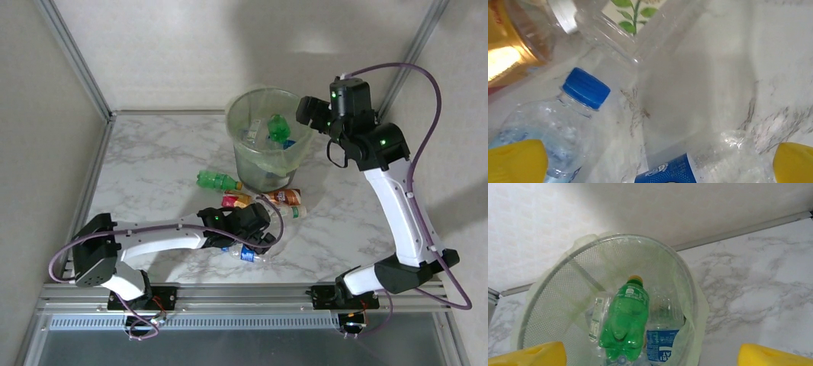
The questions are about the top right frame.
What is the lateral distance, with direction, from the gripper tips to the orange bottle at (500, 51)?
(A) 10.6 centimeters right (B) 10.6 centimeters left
B

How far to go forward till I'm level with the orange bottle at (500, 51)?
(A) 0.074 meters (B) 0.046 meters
A

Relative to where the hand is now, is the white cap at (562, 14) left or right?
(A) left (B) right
A

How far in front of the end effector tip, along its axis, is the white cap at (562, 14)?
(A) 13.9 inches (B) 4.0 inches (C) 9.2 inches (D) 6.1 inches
B

